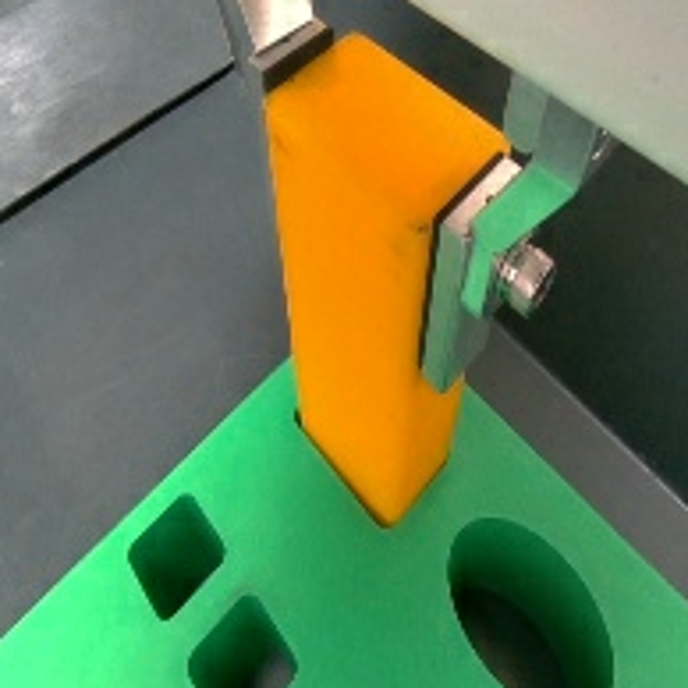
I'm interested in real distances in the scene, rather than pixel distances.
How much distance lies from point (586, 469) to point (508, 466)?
0.059m

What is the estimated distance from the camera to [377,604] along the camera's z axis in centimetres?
18.5

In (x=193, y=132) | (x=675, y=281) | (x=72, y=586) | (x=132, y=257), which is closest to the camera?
(x=72, y=586)

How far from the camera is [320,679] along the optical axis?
17.3cm

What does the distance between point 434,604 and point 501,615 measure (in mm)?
50

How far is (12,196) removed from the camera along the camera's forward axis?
35.9 cm

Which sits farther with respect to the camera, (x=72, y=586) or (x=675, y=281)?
(x=675, y=281)

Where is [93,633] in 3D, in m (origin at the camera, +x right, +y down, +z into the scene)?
(-0.085, 0.074, 0.184)

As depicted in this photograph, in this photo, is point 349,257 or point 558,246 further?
point 558,246

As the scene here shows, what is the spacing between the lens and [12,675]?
7.06 inches

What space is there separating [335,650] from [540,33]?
0.151m

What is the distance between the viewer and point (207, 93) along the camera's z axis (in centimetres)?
41.2

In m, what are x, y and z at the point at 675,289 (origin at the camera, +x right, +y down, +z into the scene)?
(0.132, -0.016, 0.219)

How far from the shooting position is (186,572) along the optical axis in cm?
22.4

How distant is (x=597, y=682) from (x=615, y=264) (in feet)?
0.417

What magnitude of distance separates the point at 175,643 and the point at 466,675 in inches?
3.76

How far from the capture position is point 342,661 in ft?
0.576

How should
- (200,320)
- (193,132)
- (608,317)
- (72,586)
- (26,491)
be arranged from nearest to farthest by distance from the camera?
(72,586) → (608,317) → (26,491) → (200,320) → (193,132)

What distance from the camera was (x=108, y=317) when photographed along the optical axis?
31.3cm

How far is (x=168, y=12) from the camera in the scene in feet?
1.319

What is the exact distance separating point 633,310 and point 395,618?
0.466 ft

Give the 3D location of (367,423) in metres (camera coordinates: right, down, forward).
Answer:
(0.007, 0.019, 0.171)

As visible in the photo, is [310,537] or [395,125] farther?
[310,537]
